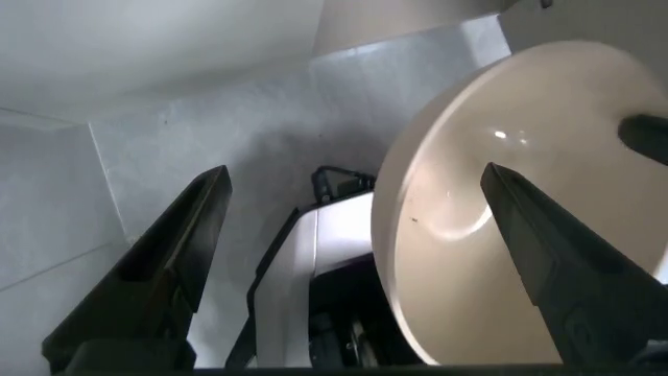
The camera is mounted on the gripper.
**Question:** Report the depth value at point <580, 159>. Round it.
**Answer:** 7 inches

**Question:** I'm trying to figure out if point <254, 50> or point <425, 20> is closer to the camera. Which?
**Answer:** Point <254, 50>

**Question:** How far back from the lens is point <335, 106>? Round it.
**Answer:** 28 inches

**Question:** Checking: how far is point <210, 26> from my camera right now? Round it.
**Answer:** 13 inches

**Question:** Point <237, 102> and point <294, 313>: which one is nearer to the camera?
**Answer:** Point <294, 313>

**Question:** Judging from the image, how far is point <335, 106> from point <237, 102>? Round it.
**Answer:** 8 inches

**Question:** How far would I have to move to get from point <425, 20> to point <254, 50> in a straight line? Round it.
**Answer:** 14 inches

